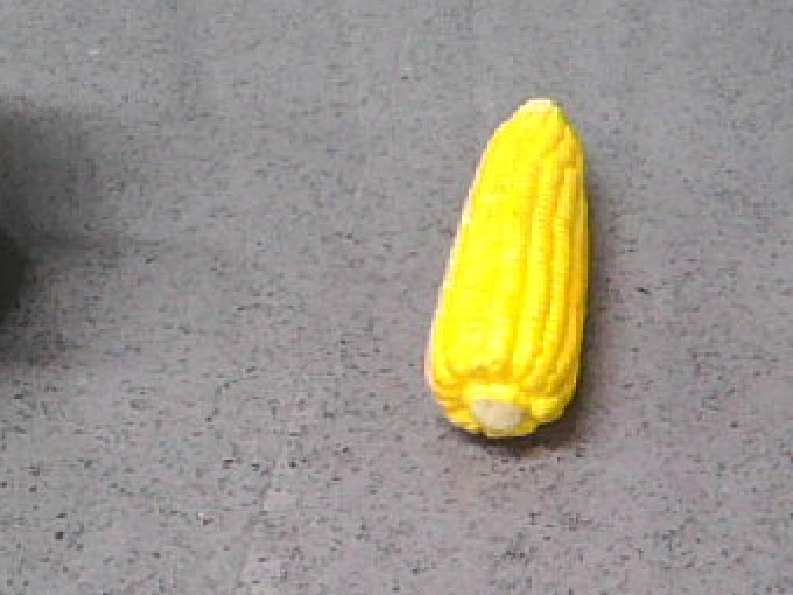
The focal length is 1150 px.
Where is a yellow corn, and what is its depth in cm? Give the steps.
Location: (509, 318)
Opposite edges: (451, 256), (587, 280)
Size in the image = sqrt((587 - 451)^2 + (280 - 256)^2) = 138 px
Physical size: about 4.8 cm
Distance = focal length * physical size / size in the image = 1150 * 4.8 / 138 = 40.0 cm
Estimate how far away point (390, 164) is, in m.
0.510
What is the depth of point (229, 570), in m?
0.357
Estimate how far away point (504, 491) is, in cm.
37.7
